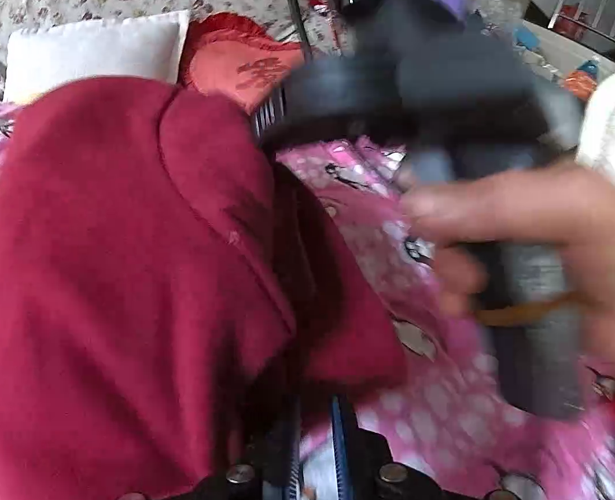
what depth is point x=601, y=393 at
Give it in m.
0.235 metres.
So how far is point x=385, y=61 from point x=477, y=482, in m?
0.214 metres.
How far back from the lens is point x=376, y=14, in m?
0.099 metres.
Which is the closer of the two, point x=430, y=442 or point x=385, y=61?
Point x=385, y=61.
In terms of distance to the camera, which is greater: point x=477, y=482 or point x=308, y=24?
Point x=308, y=24.
